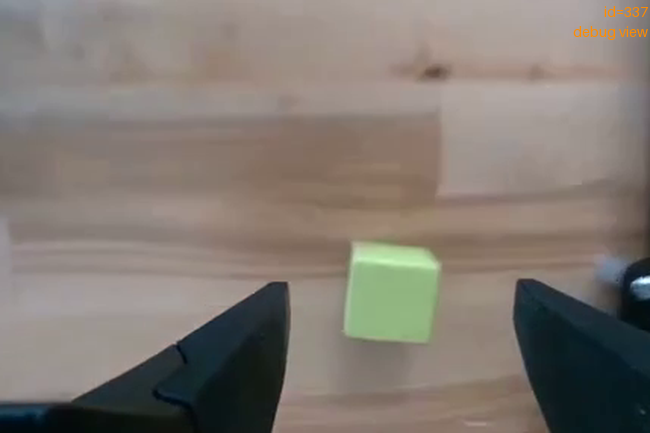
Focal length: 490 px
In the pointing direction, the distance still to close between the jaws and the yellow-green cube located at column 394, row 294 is two inches.
